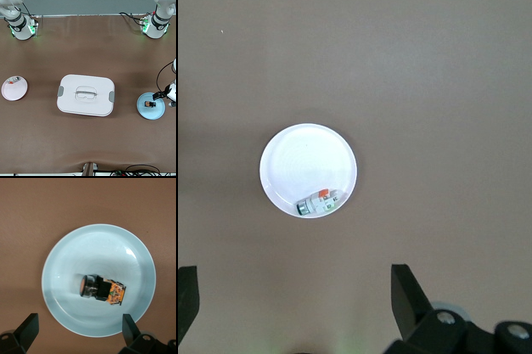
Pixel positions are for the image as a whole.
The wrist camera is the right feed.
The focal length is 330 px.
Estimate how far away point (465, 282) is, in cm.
67.0
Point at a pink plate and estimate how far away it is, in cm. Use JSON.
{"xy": [298, 163], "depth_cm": 63.6}
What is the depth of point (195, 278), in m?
0.151
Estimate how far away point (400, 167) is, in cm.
63.3
